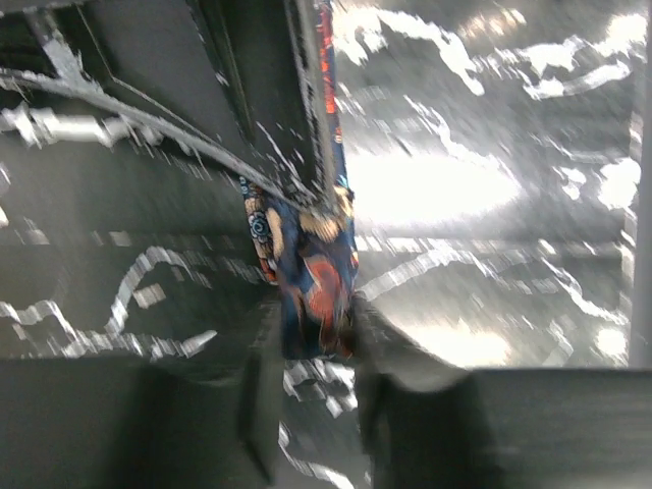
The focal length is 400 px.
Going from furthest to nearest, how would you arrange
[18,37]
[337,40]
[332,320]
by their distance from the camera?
[337,40]
[332,320]
[18,37]

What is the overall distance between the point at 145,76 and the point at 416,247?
0.366 ft

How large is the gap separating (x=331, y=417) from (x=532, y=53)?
0.170 metres

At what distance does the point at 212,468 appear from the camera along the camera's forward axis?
2.51 inches

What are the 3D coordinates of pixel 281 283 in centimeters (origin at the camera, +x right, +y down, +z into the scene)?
(-1.5, 1.2, 13.3)

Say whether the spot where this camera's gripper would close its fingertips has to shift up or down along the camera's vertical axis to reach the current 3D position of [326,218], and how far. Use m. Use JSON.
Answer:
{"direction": "up", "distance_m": 0.029}

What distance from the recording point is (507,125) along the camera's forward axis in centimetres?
16.0

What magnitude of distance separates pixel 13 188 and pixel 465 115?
0.585ft

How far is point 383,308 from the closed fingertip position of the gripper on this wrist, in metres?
0.029

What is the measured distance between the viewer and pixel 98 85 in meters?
0.104

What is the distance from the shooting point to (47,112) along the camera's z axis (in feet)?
0.490

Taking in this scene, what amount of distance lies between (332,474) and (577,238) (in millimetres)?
143

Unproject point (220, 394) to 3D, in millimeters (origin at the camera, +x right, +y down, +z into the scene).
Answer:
(-16, 22, 58)

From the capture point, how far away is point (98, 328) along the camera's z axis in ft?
0.513

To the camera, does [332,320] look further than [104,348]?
No

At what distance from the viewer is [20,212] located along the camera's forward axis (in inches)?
5.96

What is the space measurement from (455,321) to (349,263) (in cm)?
6.0

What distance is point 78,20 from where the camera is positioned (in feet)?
0.313

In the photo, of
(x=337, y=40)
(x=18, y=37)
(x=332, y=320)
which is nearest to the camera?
(x=18, y=37)

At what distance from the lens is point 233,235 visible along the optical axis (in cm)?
15.7

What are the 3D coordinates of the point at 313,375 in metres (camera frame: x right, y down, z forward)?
(-0.006, 0.052, 0.163)

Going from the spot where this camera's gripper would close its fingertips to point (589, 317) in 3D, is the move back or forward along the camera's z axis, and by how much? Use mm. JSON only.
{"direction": "forward", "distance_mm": 19}

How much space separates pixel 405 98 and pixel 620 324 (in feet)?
0.438

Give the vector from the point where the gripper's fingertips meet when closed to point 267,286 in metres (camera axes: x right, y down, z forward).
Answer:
(-0.022, -0.004, 0.010)

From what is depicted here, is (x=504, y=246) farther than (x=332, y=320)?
Yes

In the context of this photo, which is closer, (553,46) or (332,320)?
(332,320)

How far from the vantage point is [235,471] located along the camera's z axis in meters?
0.074
